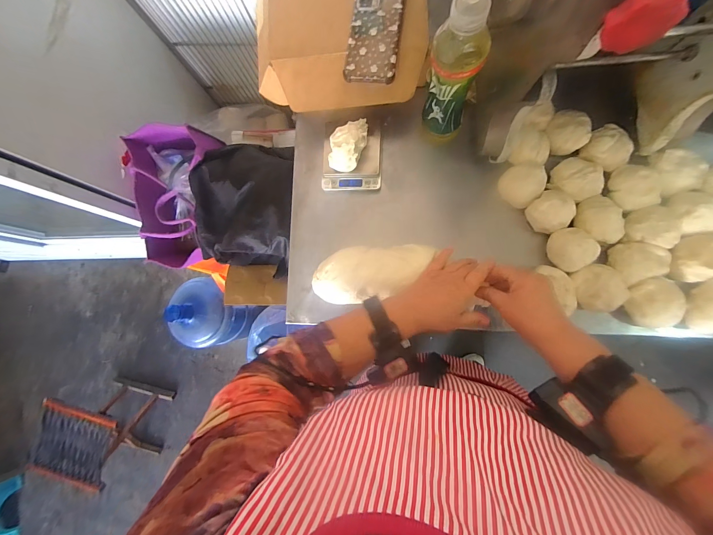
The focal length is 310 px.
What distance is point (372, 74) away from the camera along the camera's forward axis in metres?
0.47

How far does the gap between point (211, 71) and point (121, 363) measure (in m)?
1.28

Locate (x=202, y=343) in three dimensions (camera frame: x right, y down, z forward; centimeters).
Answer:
(-51.8, 25.6, 103.5)

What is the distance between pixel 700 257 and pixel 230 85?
1.31 m

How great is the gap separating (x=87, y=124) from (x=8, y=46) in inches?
6.81

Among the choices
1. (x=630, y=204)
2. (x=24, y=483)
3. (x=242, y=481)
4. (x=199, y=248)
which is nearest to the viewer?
(x=242, y=481)

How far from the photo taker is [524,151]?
478mm

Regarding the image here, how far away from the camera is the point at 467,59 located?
37.4 centimetres

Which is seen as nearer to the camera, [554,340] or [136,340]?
[554,340]

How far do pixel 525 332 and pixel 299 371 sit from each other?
0.872ft

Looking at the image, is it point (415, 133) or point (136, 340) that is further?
point (136, 340)

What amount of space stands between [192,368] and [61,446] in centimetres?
46.1

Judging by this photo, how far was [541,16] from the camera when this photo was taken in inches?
11.07

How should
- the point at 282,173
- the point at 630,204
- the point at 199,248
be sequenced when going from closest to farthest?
the point at 630,204, the point at 282,173, the point at 199,248

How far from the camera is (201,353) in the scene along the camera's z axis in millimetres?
1396

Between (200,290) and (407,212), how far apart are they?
0.83 metres

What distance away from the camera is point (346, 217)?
0.56 meters

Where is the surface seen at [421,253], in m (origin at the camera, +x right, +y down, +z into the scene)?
(0.097, -0.021, 0.461)

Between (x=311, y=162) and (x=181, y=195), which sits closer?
(x=311, y=162)

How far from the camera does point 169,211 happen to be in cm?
79.8

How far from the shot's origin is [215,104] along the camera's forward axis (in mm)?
1156

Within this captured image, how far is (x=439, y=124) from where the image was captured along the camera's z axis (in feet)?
1.62

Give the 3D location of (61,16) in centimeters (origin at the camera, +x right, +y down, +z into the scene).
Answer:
(-61.7, -52.5, 64.4)
